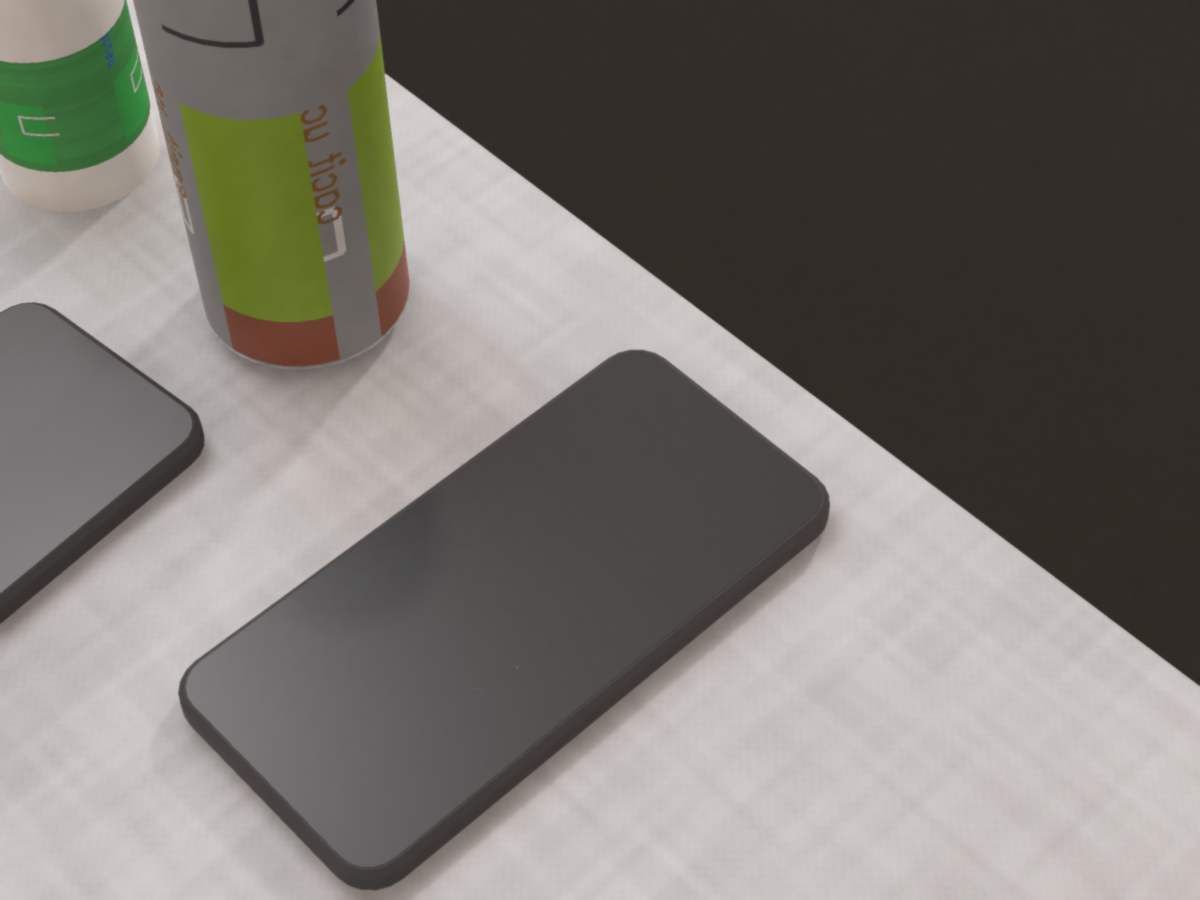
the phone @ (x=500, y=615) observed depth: 51 cm
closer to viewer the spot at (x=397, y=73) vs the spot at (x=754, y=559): The spot at (x=754, y=559)
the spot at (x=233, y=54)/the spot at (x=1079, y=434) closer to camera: The spot at (x=233, y=54)
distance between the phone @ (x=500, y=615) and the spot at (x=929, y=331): 39 cm
